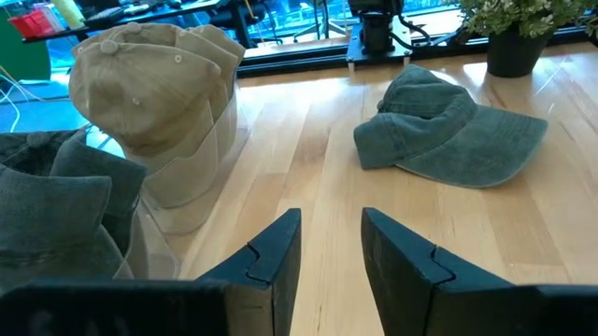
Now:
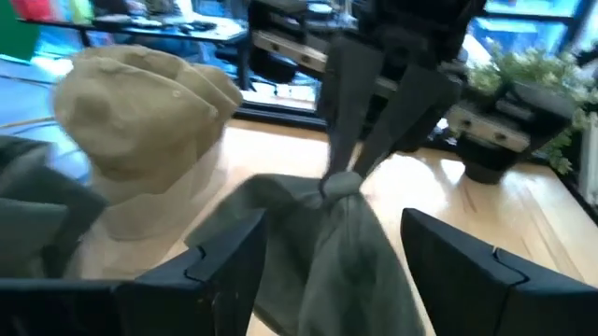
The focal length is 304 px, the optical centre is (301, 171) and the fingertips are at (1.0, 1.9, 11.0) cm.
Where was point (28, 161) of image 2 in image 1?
[69, 145]
